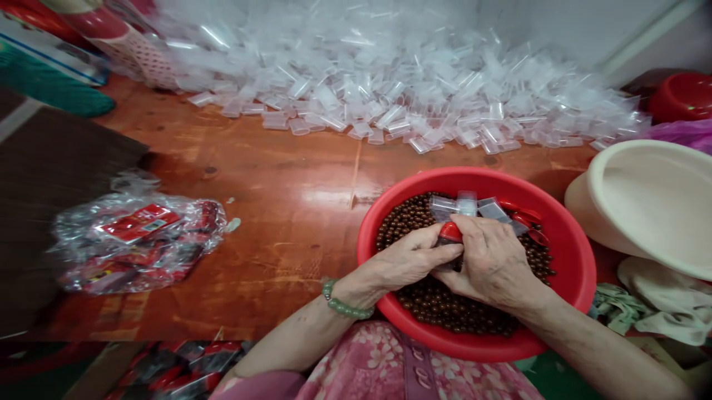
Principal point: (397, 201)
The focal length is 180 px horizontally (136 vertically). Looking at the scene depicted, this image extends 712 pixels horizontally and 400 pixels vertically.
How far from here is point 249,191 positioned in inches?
14.63

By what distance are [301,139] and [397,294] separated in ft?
1.528

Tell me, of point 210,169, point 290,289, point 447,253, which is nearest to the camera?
point 447,253

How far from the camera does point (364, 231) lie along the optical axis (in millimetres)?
246

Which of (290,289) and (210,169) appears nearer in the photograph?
(290,289)

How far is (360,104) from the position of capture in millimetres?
434

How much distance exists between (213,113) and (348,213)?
477 mm

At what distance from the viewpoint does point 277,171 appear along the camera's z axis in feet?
1.287

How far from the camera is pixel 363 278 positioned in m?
0.166

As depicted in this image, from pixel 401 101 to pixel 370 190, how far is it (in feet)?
0.997

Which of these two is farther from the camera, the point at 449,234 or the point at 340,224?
the point at 340,224

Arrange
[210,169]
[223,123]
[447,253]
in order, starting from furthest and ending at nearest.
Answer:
[223,123] > [210,169] > [447,253]

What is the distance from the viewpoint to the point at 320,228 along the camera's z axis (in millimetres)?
354

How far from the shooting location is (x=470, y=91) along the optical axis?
44.5 centimetres

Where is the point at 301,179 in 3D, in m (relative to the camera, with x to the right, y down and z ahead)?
(-0.208, -0.063, 0.389)

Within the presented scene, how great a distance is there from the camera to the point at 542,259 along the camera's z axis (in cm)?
29.2

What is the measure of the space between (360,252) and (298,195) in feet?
0.775

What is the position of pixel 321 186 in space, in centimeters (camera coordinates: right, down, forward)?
(-16.4, -4.3, 38.8)

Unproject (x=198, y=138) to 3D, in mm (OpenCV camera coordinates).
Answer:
(-450, -189, 406)

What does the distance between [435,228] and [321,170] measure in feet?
1.053

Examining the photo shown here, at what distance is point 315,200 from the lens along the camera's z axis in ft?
1.232

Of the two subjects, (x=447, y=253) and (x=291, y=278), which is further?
(x=291, y=278)

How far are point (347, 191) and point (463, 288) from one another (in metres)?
0.307
